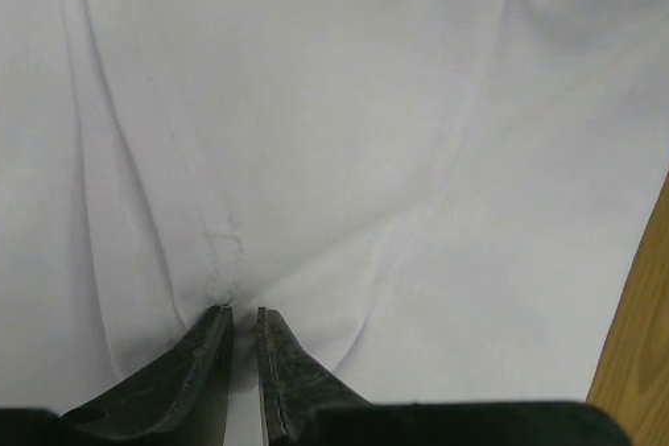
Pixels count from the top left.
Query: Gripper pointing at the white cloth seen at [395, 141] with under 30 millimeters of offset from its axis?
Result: No.
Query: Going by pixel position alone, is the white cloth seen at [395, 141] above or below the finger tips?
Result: Above.
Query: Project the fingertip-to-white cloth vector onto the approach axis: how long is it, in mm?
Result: About 50 millimeters.
